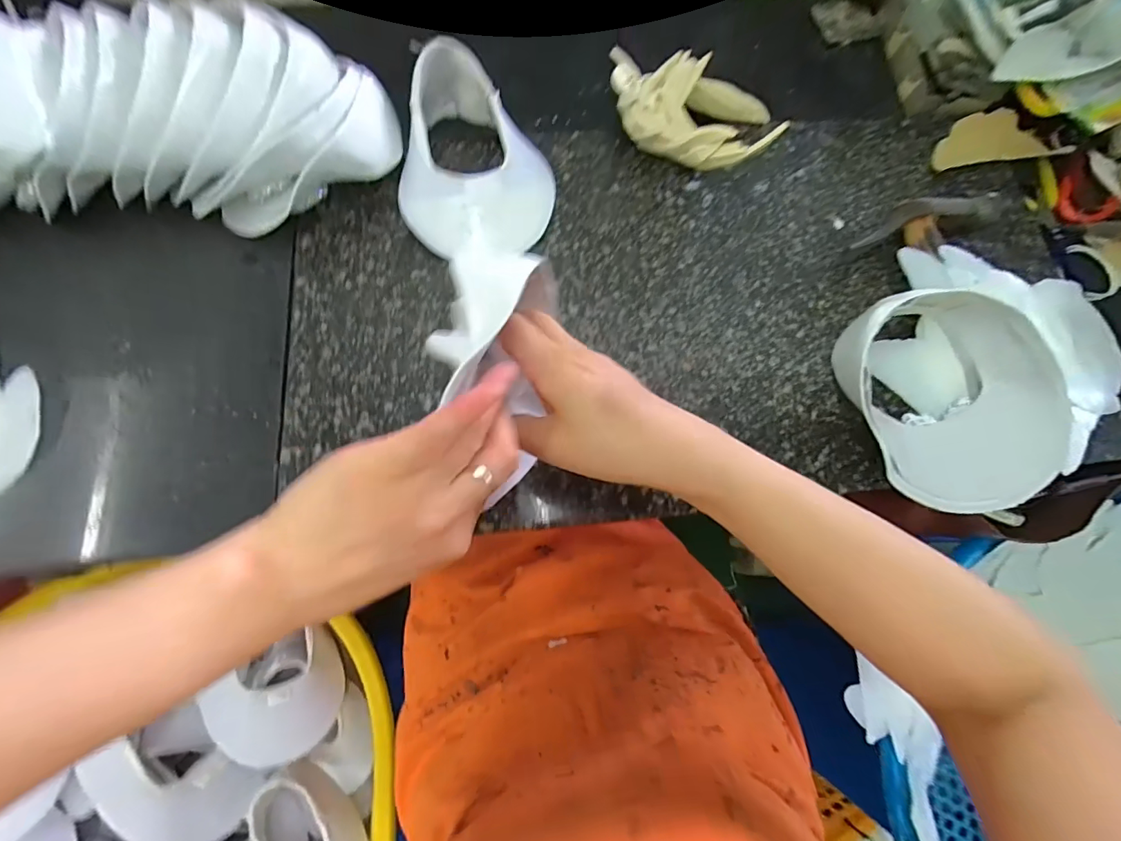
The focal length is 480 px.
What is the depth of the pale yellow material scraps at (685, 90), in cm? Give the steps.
Endpoints: (618, 114), (787, 122)
Actual size ≈ 14.8 cm
Size in pixels = √((787 − 618)² + (122 − 114)²) = 169 px
Distance from the camera = focal length × actual size / size in pixels = 480 × 14.8 / 169 = 42.0 cm
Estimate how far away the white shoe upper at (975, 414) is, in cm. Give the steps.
Endpoints: (839, 385), (1066, 385)
Actual size ≈ 16.2 cm
Size in pixels = 1066 − 839 = 227 px
Distance from the camera = focal length × actual size / size in pixels = 480 × 16.2 / 227 = 34.3 cm
